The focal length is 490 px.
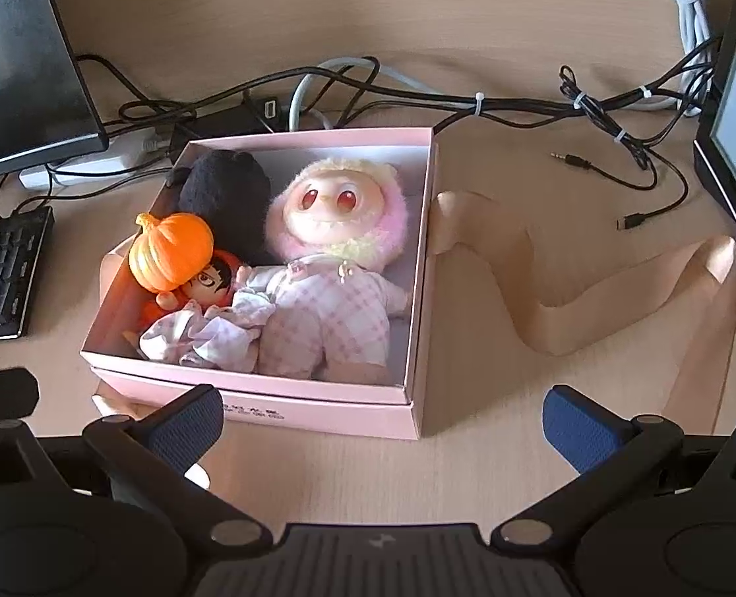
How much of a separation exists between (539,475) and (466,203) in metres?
0.165

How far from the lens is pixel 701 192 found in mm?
338

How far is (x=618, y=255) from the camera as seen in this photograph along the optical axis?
319 mm

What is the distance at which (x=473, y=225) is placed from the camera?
0.306m

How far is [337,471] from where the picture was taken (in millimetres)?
268

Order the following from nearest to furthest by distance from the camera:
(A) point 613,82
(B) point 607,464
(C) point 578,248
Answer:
(B) point 607,464 < (C) point 578,248 < (A) point 613,82

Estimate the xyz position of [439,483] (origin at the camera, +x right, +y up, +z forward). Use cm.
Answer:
(3.8, -10.2, 25.5)

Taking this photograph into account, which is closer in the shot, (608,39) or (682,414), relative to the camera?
(682,414)

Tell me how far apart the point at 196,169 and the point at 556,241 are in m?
0.264

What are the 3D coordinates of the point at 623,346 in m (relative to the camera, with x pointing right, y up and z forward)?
(0.160, -0.032, 0.280)

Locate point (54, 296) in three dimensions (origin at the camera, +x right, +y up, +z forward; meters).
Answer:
(-0.284, -0.001, 0.381)

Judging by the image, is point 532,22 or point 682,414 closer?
point 682,414

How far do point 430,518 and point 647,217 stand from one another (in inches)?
10.64

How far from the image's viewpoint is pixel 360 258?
0.289 m

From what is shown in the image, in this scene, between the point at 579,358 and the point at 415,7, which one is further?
the point at 415,7

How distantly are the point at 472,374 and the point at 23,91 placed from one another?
40.5cm

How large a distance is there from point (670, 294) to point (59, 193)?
0.598 m

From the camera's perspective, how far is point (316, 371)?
284 millimetres

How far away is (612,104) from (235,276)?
33.8cm

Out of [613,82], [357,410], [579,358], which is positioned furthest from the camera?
[613,82]

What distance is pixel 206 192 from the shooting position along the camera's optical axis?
32.0 centimetres

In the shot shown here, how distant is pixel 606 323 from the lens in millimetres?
290

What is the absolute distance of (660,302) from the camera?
0.290 meters
